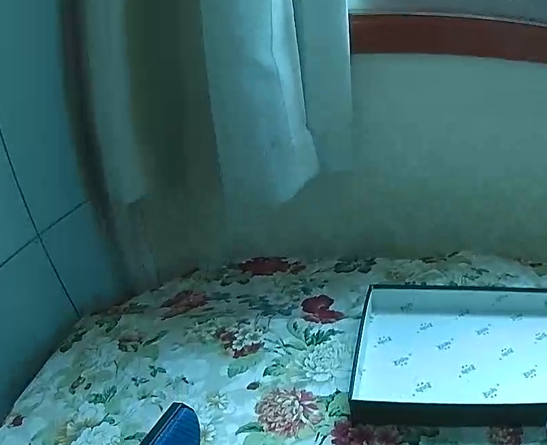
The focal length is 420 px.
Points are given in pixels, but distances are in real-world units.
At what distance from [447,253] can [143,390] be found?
563 mm

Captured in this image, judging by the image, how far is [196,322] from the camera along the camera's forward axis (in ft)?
1.915

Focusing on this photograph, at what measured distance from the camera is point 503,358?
40.9cm

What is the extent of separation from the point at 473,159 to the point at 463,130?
0.176 ft

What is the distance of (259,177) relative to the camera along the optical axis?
555 millimetres

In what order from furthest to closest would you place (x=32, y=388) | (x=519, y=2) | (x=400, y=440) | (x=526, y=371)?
1. (x=519, y=2)
2. (x=32, y=388)
3. (x=526, y=371)
4. (x=400, y=440)

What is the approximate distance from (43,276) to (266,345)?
0.432m

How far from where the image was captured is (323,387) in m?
0.427

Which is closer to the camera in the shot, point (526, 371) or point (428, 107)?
point (526, 371)

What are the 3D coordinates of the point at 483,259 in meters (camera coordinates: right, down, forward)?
(0.342, 0.055, 0.628)

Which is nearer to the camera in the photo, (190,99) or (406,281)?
(406,281)

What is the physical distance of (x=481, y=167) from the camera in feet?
2.160

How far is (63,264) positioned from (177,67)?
392 mm

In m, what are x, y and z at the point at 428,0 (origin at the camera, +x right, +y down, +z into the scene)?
(0.269, -0.447, 0.703)

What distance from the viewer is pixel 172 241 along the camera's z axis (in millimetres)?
863

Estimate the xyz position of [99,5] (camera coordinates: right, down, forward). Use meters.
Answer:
(-0.298, -0.352, 0.573)

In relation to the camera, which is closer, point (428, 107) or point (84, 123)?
point (428, 107)

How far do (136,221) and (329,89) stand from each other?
0.497m

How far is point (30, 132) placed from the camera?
62.9 centimetres

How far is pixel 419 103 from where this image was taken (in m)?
0.653

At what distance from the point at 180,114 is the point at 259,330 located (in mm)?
384

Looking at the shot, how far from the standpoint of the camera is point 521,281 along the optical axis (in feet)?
1.831

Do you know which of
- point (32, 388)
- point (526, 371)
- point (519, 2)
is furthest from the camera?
point (519, 2)
